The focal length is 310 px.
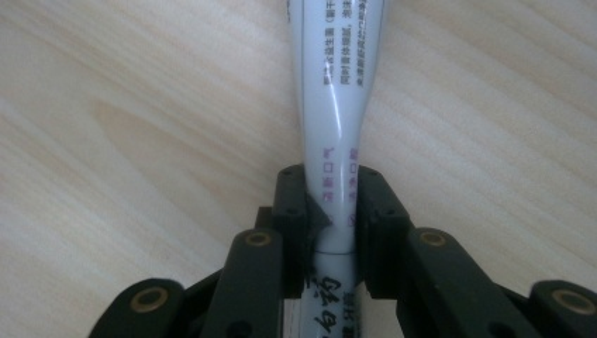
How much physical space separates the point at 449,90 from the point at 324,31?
6.6 centimetres

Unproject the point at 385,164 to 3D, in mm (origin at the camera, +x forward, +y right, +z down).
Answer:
(116, 33, -2)

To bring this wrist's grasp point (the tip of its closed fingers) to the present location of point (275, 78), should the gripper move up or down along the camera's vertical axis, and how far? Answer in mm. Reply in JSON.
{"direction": "up", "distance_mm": 41}

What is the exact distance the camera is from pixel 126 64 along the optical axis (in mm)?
117

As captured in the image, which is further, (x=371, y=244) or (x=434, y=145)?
(x=434, y=145)

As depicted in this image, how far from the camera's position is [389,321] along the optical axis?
0.107m

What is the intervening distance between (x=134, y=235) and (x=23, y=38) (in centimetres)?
8.8

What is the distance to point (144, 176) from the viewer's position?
0.395ft

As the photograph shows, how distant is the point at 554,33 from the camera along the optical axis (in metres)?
0.109

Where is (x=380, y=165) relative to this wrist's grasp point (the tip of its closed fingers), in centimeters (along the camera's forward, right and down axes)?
(0.3, 2.3, -0.8)

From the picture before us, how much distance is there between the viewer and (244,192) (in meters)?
0.119

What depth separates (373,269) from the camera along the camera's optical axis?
0.245 feet

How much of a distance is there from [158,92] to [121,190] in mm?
42

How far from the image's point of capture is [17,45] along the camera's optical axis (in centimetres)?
11.9

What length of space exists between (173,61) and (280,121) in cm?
4.7

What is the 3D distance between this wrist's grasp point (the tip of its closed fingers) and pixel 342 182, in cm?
3.7

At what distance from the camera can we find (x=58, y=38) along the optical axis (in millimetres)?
118

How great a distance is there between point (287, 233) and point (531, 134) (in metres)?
0.101

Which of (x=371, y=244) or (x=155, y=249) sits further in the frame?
(x=155, y=249)

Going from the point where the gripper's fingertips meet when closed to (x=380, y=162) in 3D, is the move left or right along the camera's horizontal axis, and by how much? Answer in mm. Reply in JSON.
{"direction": "right", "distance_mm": 23}

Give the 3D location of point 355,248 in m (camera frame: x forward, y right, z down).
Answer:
(0.081, 0.015, 0.021)

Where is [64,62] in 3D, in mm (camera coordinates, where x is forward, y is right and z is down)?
(119, -91, -41)

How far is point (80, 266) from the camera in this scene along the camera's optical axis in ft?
0.409

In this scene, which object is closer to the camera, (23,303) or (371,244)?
(371,244)

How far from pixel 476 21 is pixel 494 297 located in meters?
0.100
